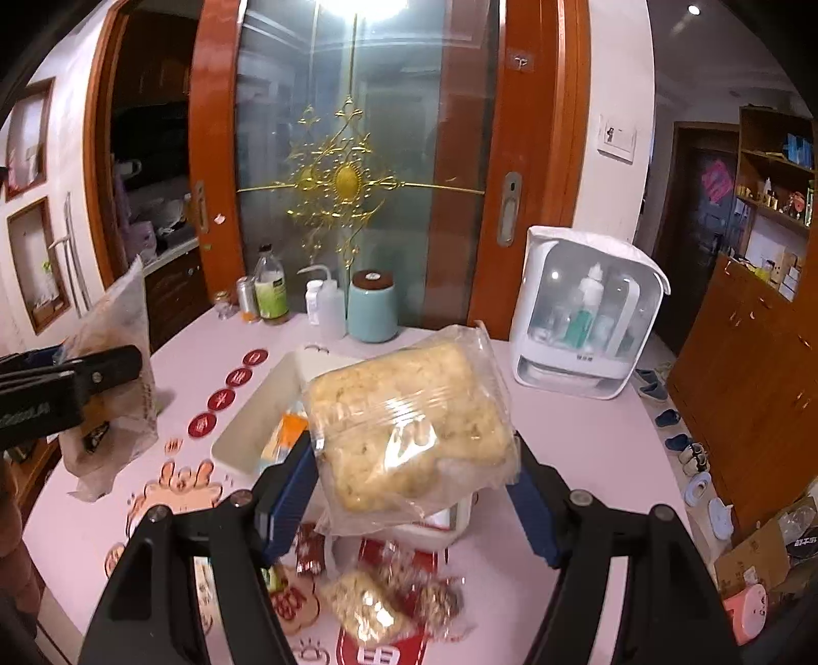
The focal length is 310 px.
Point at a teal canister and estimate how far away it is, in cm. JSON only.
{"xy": [372, 307], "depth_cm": 62.4}
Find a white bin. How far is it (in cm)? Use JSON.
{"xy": [266, 404], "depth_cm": 42.9}
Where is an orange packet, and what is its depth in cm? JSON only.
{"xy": [289, 430], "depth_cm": 37.6}
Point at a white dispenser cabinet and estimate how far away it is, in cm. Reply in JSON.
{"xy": [588, 312], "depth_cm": 49.0}
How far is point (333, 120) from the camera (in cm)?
51.9
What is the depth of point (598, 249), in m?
0.424
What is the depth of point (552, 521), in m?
0.065
